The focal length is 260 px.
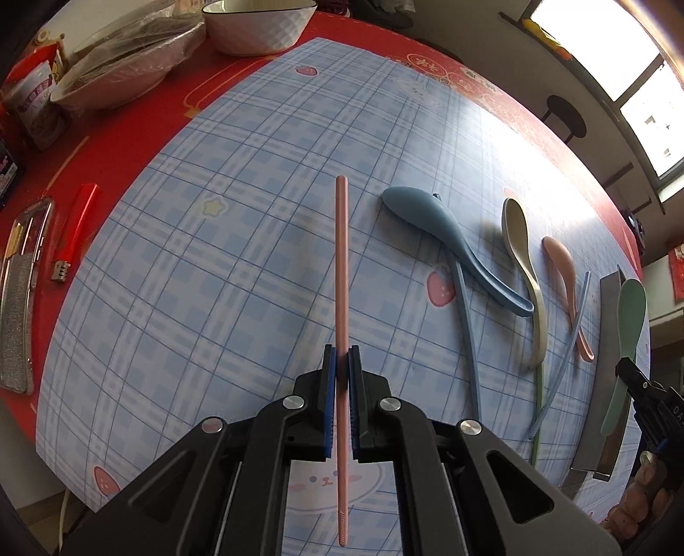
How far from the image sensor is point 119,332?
0.381ft

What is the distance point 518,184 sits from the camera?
24.1cm

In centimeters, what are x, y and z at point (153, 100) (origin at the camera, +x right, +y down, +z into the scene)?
(-19.7, -19.5, 17.3)

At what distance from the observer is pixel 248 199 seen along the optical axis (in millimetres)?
160

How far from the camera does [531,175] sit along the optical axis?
260mm

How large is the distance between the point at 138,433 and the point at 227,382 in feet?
0.236

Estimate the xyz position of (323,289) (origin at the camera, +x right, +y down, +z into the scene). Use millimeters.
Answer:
(-9, 3, 153)

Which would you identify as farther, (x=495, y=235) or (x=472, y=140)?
(x=472, y=140)

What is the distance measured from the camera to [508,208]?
0.190m

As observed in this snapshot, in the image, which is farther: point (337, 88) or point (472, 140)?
point (472, 140)

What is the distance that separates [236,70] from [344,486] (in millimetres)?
381

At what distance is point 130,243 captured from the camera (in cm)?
13.3

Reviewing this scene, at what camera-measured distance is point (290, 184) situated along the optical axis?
0.559 ft

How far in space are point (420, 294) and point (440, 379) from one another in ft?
0.186

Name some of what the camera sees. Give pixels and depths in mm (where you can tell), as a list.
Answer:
- red tablecloth (162, 107): 172 mm
- clear case (21, 299)
- white bowl (260, 25)
- foil-covered dish (124, 64)
- red lighter (74, 231)

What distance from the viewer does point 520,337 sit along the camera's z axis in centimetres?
17.5

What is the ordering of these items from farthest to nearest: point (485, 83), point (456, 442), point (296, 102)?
1. point (485, 83)
2. point (296, 102)
3. point (456, 442)

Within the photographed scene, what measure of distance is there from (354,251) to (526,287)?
14.6 centimetres
